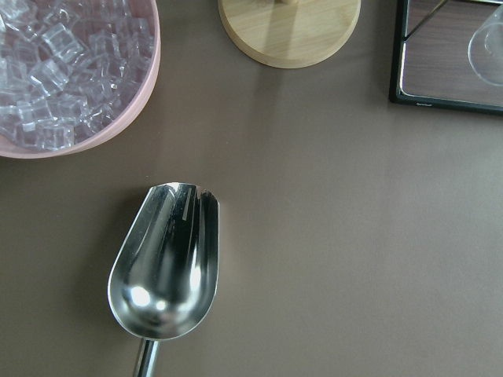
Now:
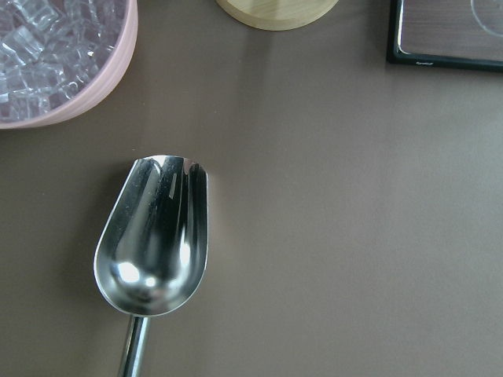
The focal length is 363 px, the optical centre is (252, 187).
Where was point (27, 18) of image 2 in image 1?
[54, 51]
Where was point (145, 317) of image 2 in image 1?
[156, 341]
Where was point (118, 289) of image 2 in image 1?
[130, 312]
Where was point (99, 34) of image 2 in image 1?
[121, 68]
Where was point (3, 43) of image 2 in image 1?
[31, 75]
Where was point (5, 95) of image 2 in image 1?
[31, 124]
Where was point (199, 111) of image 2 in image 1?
[211, 142]
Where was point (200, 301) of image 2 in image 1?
[206, 325]
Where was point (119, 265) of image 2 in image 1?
[131, 289]
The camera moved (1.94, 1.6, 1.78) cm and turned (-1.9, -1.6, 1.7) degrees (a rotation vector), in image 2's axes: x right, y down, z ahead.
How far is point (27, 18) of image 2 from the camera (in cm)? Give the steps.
Match in image 1: (54, 51)
Lens distortion: small
With the camera's turn undone = (54, 51) rotated by (1.9, 1.6, -1.7) degrees = (60, 45)
Disparity in x = 60 - 27 = 33 px
Pixels from centre = 60 - 252 = -192 px
Depth = (focal length * move right - pixels from centre * move ahead) / disparity = (363 * 1.94 - (-192) * 1.78) / 33 = (704.22 - (-341.76)) / 33 = 1045.98 / 33 = 31.7 cm
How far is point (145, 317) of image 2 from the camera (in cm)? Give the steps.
Match in image 1: (156, 341)
Lens distortion: small
With the camera's turn undone = (156, 341) rotated by (1.9, 1.6, -1.7) degrees = (172, 329)
Disparity in x = 172 - 145 = 27 px
Pixels from centre = 172 - 252 = -80 px
Depth = (focal length * move right - pixels from centre * move ahead) / disparity = (363 * 1.94 - (-80) * 1.78) / 27 = (704.22 - (-142.4)) / 27 = 846.62 / 27 = 31.4 cm
